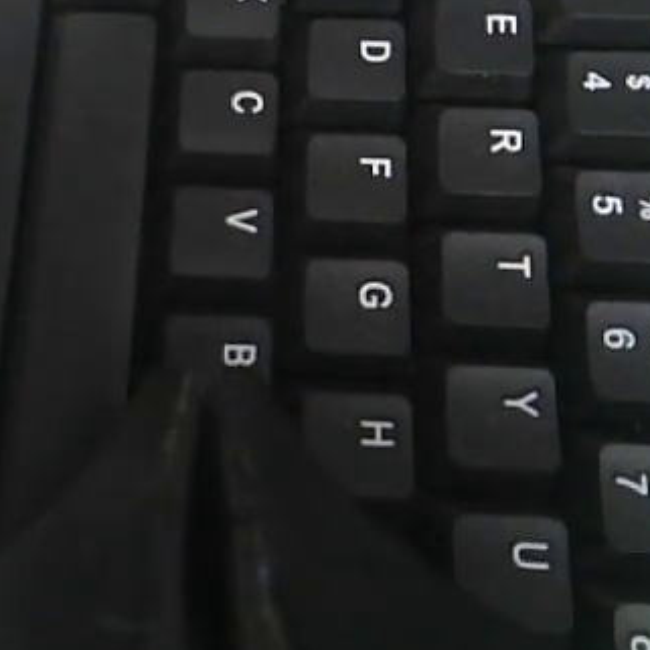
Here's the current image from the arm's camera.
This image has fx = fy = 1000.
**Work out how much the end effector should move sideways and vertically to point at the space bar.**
1.7 cm to the left, then 1.8 cm up.

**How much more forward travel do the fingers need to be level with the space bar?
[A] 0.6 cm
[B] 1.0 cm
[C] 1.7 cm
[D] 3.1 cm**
D

